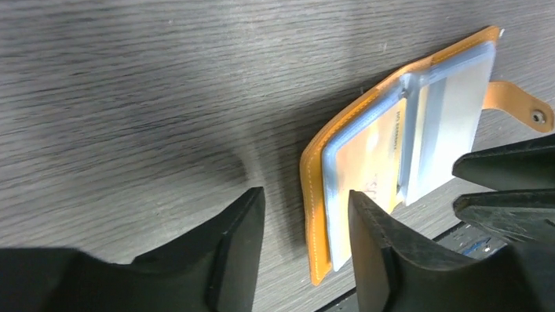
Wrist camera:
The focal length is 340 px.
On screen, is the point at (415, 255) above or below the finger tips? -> below
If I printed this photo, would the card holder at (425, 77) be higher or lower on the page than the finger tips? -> higher
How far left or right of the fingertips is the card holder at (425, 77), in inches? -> right: 2.5 in
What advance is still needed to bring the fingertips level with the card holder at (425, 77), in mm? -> 60 mm
